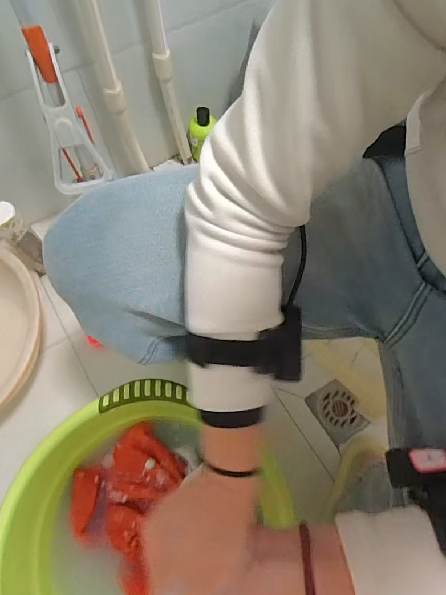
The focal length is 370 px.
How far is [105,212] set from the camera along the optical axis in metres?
0.307

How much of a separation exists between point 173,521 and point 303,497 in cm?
46.9

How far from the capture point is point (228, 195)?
0.251 meters

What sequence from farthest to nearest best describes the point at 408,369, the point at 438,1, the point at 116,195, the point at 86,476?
the point at 86,476 > the point at 408,369 > the point at 116,195 > the point at 438,1

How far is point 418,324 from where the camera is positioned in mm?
358

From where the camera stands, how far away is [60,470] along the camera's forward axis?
1.889 feet

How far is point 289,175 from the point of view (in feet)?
0.726

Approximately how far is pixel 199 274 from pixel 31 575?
0.542 metres

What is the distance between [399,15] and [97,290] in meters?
0.260

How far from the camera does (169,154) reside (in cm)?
95.7

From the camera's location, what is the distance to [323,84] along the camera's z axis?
0.181 meters

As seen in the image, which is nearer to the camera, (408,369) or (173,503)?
(173,503)

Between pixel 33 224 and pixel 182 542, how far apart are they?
0.827m

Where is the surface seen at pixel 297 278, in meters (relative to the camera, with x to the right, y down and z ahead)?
(0.069, -0.017, 0.340)

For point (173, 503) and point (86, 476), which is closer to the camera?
point (173, 503)

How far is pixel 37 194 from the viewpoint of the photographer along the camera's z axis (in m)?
0.823

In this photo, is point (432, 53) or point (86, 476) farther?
point (86, 476)

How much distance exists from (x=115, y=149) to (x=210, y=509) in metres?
0.779

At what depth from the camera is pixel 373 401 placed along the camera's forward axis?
66.1cm

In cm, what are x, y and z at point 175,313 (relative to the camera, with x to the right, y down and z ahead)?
(-4.3, 1.5, 32.9)

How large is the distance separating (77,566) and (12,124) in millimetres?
775

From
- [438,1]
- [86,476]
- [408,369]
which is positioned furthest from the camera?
[86,476]

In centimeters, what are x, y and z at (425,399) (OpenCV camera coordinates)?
(19.6, 9.9, 35.6)
